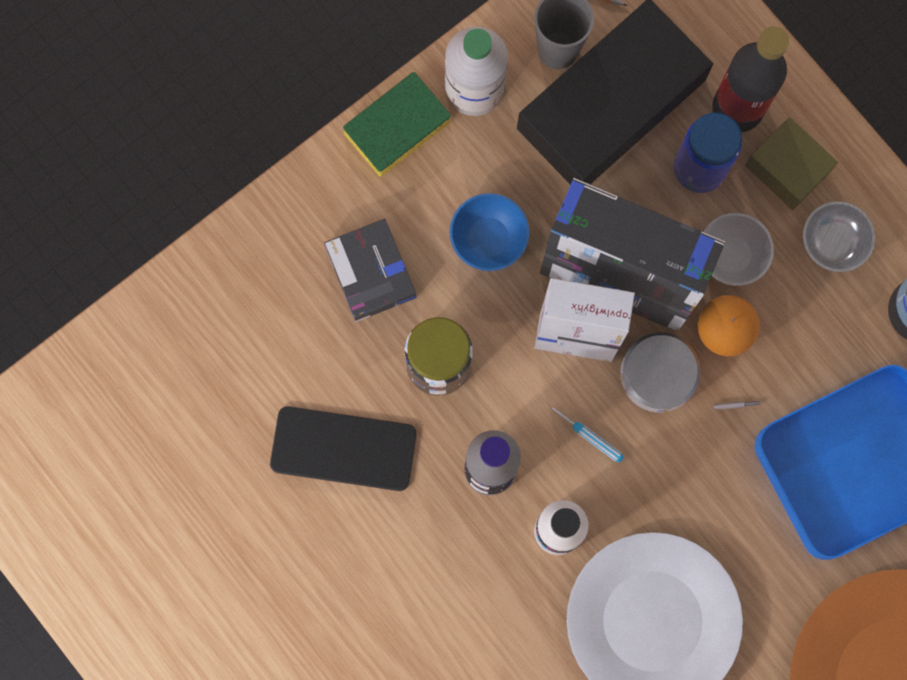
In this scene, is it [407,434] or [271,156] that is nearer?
[407,434]

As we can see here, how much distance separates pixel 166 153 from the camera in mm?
2952

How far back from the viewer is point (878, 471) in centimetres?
208.7

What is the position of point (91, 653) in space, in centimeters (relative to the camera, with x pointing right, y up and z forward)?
(-38.9, -33.8, 204.8)

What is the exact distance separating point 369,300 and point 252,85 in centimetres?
97.9

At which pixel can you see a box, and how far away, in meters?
[790, 163], 2.103 meters

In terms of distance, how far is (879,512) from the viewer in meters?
2.080

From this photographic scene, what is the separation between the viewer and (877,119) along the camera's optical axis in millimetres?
2973

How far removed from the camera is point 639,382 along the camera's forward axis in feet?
6.789

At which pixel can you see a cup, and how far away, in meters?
(561, 30), 2.162 meters

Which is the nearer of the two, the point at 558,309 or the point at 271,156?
the point at 558,309

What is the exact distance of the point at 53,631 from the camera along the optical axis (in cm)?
205.2

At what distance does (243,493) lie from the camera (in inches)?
81.87

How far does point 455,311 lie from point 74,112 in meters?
1.081

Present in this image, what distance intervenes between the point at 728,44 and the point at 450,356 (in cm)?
50.6

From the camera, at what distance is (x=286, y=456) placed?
2079mm

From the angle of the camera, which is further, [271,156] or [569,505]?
[271,156]

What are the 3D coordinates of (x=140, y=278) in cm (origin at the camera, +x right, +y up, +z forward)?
(-34.9, 6.9, 212.0)

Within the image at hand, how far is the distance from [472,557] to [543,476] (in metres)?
0.118
